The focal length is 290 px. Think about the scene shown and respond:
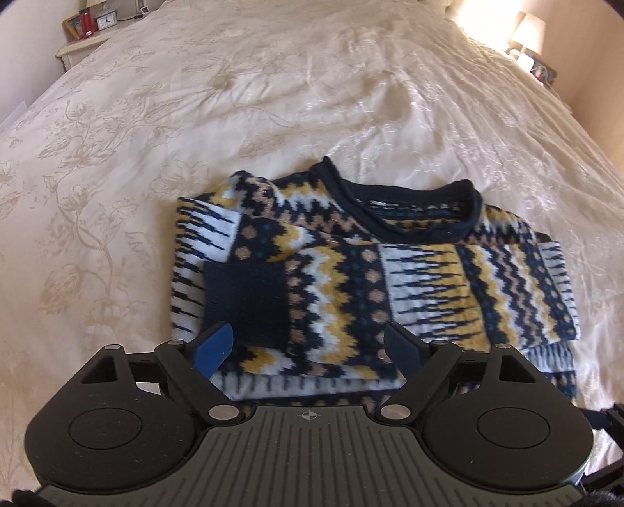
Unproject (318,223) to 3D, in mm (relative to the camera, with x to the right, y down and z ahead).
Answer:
(9, -33, 256)

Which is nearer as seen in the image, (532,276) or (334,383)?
(334,383)

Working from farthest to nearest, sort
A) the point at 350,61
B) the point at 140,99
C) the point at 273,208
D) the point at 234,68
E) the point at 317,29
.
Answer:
1. the point at 317,29
2. the point at 350,61
3. the point at 234,68
4. the point at 140,99
5. the point at 273,208

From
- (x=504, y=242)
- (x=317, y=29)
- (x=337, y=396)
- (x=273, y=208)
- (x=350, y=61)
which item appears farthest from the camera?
(x=317, y=29)

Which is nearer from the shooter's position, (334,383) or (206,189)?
(334,383)

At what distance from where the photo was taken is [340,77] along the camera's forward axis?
0.430 m

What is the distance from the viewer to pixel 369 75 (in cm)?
45.4

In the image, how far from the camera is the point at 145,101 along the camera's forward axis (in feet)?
1.087

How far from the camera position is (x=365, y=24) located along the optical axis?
67.6cm

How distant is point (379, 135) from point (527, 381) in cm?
33.4

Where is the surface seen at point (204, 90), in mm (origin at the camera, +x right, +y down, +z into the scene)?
(-152, -247, 352)

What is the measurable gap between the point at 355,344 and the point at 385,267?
68mm

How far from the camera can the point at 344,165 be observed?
29.9cm

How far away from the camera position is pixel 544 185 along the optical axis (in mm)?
348

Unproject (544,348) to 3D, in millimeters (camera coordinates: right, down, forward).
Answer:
(243, 91, 215)

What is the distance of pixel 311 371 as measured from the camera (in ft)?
0.621

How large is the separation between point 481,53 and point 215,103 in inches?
44.56

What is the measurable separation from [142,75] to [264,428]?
56.2 centimetres

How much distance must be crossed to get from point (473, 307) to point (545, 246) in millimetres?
171

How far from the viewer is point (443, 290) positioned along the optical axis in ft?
0.750

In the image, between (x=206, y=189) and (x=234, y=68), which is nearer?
(x=206, y=189)

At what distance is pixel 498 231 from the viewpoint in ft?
0.935

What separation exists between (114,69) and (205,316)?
0.558 metres
